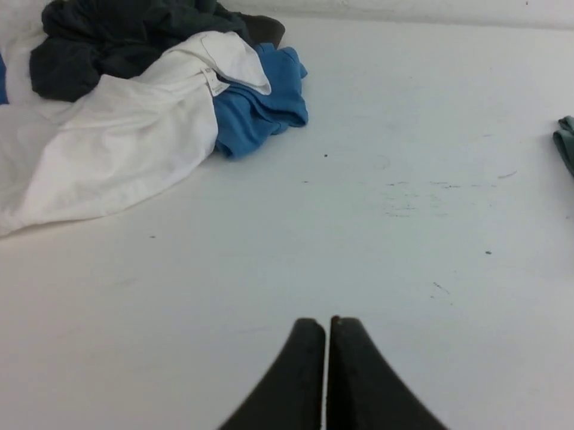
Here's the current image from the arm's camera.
nearer item, the spot at pixel [143, 304] vs the spot at pixel [497, 67] ... The spot at pixel [143, 304]
the spot at pixel [299, 341] camera depth ... 9.9 cm
camera-nearest of the spot at pixel [360, 409] and the spot at pixel [482, 359] ... The spot at pixel [360, 409]
depth at the spot at pixel [195, 294] ... 38.7 cm
depth of the spot at pixel [229, 375] ... 34.0 cm
